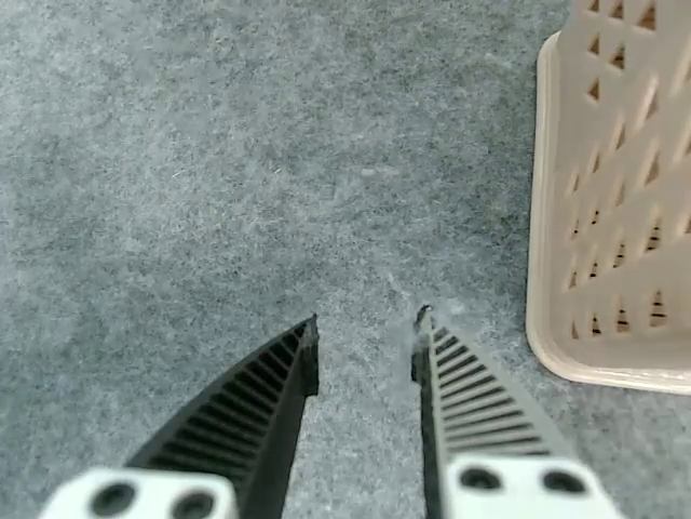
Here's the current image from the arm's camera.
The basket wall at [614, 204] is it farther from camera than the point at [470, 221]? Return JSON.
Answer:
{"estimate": false}
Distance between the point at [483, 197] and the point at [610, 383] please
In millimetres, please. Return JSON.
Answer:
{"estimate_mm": 81}
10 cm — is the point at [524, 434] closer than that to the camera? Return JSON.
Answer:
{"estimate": true}
